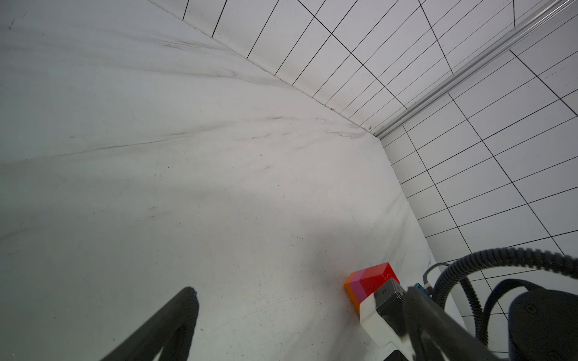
Which object has the greater depth, pixel (272, 136) or pixel (122, 209)? Format: JSON
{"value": "pixel (272, 136)"}
Distance from pixel (349, 169) to pixel (248, 63), in m? Format: JSON
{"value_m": 0.319}
What's the distance to pixel (349, 169) from the camera position, in m? Format: JSON
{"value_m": 0.513}
From the viewpoint of this shot, is pixel (248, 63) under 0.9 meters away? Format: JSON
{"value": true}
what is distance of pixel (385, 277) to the camera
I need it in m. Format: JSON
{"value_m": 0.271}
What's the distance to pixel (318, 48) from the camera position, in m? Format: JSON
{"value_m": 0.481}
Need depth of pixel (81, 231) from the camera. I need it in m. Format: JSON
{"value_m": 0.153}
Kindly provide the distance between pixel (122, 209) and pixel (81, 231). I need it in m. Format: JSON
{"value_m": 0.028}
